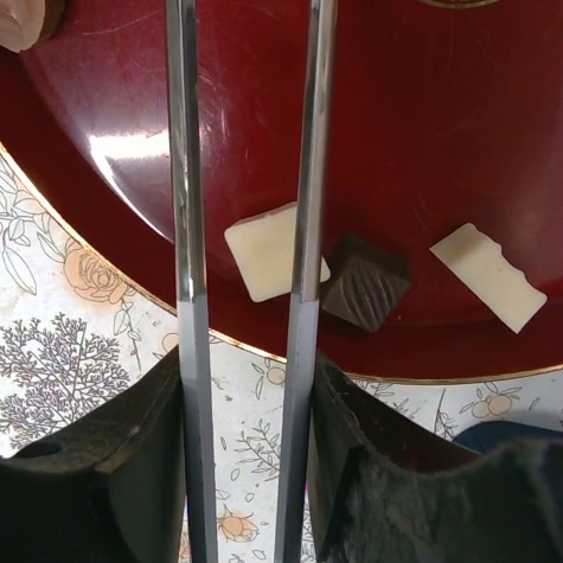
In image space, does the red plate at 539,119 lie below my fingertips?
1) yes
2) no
2
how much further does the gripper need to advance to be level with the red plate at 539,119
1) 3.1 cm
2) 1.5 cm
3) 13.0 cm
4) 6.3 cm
4
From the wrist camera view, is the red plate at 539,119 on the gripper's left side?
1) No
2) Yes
1
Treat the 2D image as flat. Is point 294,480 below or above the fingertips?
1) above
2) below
2
